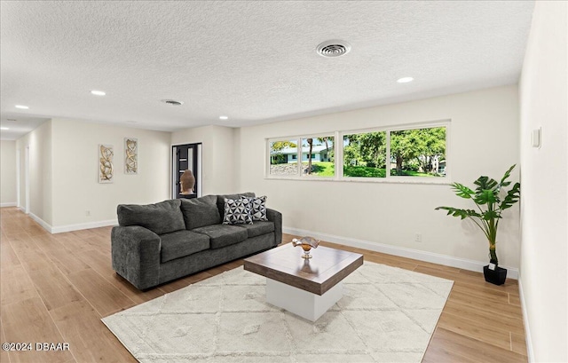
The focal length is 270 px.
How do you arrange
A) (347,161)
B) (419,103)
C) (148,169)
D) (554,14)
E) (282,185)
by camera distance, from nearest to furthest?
(554,14)
(419,103)
(347,161)
(282,185)
(148,169)

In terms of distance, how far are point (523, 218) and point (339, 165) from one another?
8.84 feet

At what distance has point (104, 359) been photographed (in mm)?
1856

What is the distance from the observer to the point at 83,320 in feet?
7.61

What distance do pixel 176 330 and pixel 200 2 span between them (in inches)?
95.3

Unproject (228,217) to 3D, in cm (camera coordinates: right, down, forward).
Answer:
(-85, 55, 411)

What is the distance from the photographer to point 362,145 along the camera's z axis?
4.62 m

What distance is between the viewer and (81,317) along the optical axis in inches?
93.4

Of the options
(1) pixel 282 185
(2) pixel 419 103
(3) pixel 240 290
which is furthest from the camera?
(1) pixel 282 185

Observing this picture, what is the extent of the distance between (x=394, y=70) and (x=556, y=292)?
236 cm

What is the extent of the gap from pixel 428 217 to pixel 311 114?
2.57m

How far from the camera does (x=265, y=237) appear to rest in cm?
420

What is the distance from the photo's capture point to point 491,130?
11.1 feet

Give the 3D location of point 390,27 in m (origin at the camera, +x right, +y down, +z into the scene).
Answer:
(0.78, -1.14, 2.00)

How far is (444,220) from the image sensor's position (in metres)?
3.73

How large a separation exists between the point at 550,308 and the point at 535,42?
1.62 m

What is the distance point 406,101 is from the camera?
4.01 metres

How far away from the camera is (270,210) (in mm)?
4504

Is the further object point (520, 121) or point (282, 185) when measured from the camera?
point (282, 185)

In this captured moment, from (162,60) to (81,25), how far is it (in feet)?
2.32

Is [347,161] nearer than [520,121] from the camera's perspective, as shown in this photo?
No

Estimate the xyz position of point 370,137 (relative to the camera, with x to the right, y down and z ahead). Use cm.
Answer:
(145, -74, 453)

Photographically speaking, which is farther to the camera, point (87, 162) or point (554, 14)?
point (87, 162)
